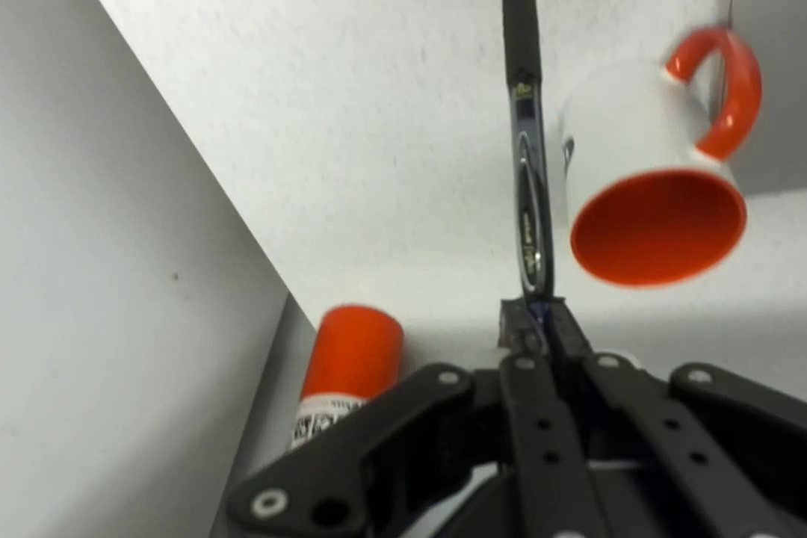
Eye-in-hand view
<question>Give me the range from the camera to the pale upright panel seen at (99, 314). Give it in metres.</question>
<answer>Somewhere near 0.38 m.</answer>
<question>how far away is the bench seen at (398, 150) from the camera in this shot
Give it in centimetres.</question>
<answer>Roughly 38 cm from the viewpoint.</answer>
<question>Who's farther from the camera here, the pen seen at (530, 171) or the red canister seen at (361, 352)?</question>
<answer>Looks like the red canister.</answer>
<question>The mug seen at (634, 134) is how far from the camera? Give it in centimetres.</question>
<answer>Depth: 27 cm.</answer>
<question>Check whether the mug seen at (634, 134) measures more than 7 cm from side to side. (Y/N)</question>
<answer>Y</answer>
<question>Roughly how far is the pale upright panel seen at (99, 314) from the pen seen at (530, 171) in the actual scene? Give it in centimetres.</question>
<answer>They're about 35 cm apart.</answer>
